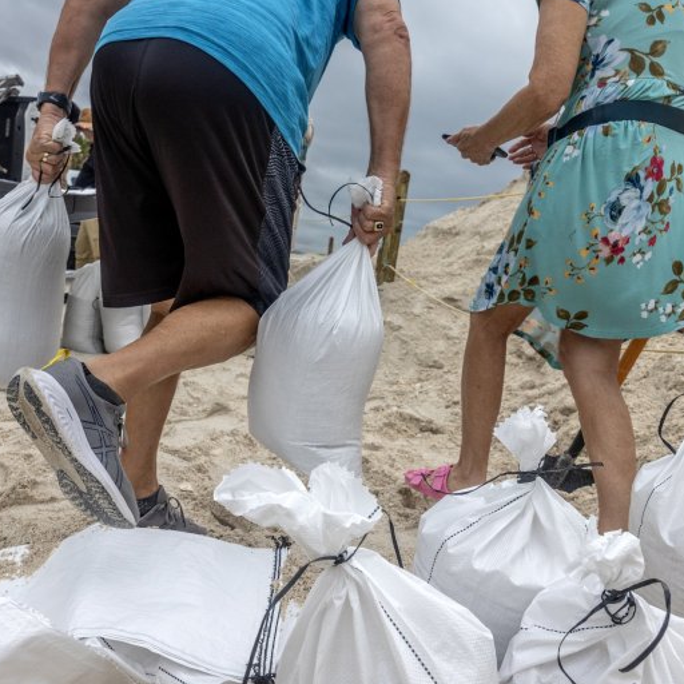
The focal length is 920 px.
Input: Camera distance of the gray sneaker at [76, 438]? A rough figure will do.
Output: 1.4 meters.
